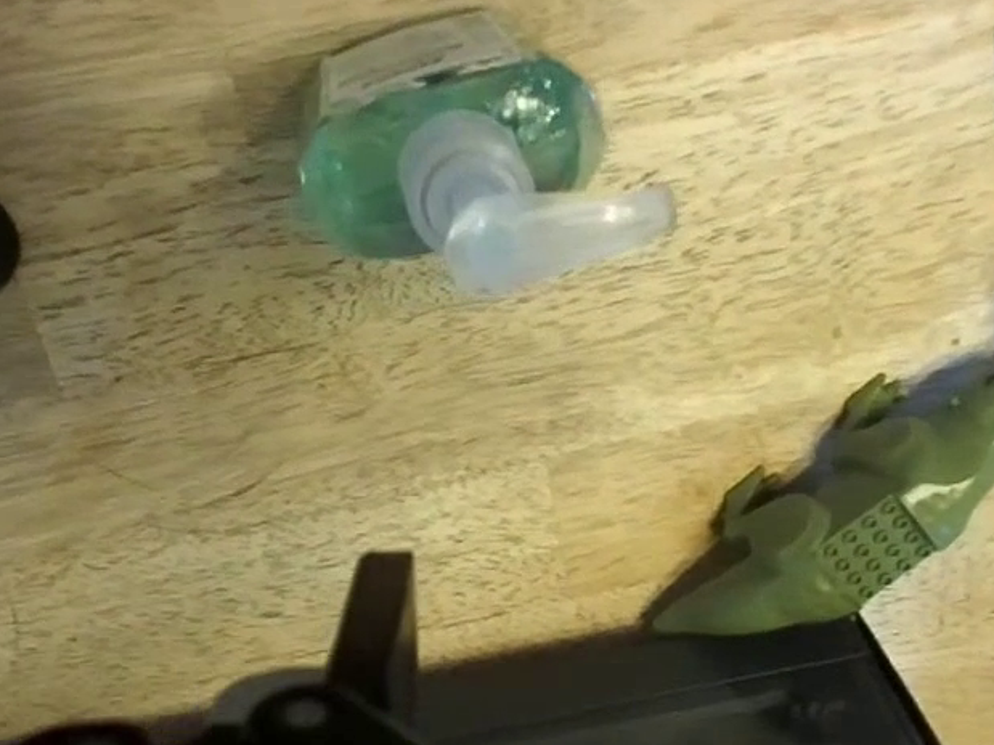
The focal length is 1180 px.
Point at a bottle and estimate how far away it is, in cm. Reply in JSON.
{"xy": [453, 129], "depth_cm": 24.5}
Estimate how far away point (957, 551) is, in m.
0.470
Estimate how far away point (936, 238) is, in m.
0.407
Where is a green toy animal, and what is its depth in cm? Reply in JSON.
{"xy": [839, 527], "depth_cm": 39.8}
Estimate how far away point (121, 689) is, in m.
0.443
